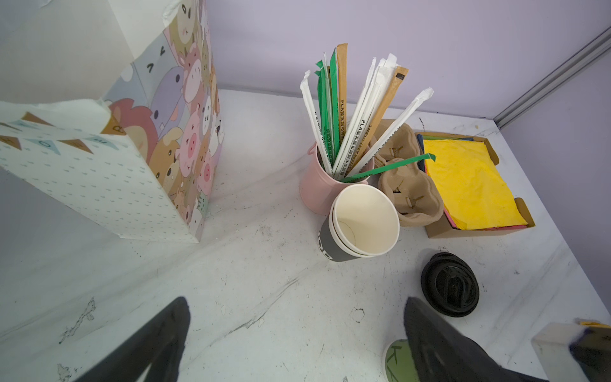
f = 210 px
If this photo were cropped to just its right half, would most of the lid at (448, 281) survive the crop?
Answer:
Yes
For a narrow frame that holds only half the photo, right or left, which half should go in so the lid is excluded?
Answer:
Left
